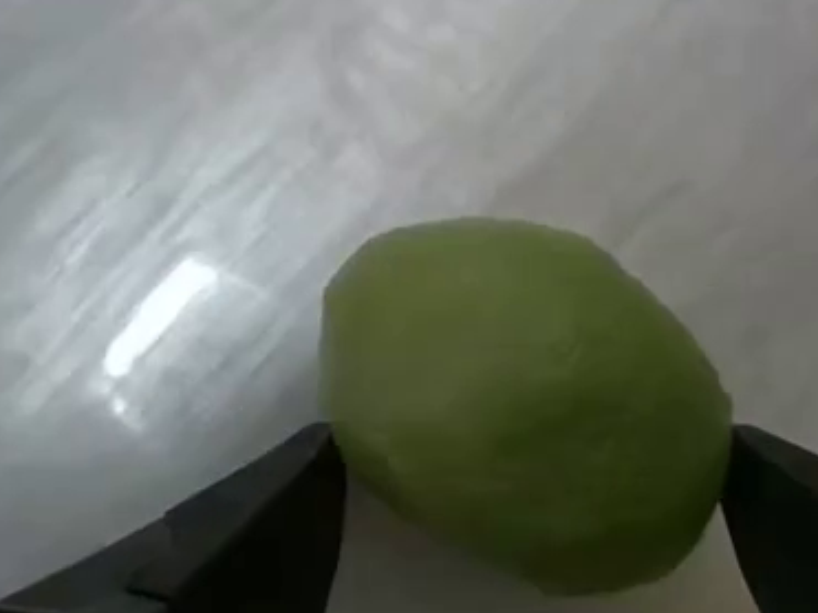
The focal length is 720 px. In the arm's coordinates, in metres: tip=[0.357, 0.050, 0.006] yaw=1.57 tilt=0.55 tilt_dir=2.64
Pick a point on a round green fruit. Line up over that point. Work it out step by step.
Round green fruit: pixel (525, 400)
Where the gripper would land: (531, 462)
Error right in the picture ≈ -0.011 m
Error up in the picture ≈ 0.008 m
Picture right, in the arm's axes = (cos(yaw), sin(yaw)) = (cos(1.57), sin(1.57)) = (0.001, 1.000)
Picture up, in the arm's axes = (-sin(yaw), cos(yaw)) = (-1.000, 0.001)
Move = error right × picture right + error up × picture up = -0.011 × (0.001, 1.000) + 0.008 × (-1.000, 0.001) = (-0.008, -0.011) m
New position = tip + move = (0.357, 0.050) + (-0.008, -0.011) = (0.349, 0.039) m
Length of the move = √((-0.008)² + (-0.011)²) = 0.014 m
Lined up to begin with (within 0.02 m)? 0.014 < 0.02, so yes
